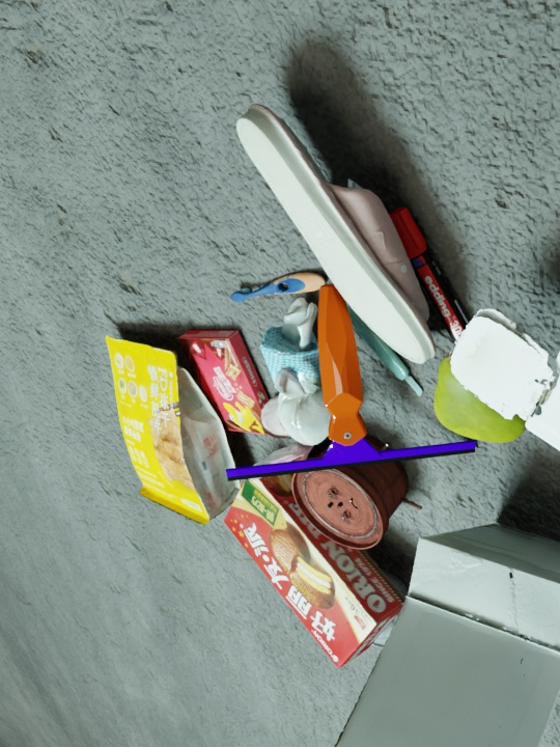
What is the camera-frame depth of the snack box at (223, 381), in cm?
111.7
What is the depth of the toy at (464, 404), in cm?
86.6
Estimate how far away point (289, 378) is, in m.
0.95
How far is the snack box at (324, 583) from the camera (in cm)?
113.8
